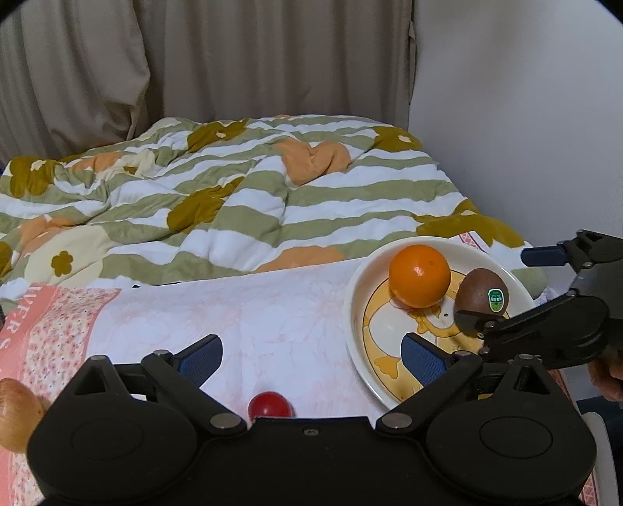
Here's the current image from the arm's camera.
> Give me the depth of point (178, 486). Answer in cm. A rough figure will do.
About 4 cm from the camera.
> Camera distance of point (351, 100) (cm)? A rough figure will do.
121 cm, roughly.
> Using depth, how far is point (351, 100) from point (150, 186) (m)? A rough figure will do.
It comes to 1.01 m.
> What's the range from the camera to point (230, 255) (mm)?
Roughly 525 mm from the viewpoint.
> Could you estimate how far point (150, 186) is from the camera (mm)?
Its depth is about 685 mm.
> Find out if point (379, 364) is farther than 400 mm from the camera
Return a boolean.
false
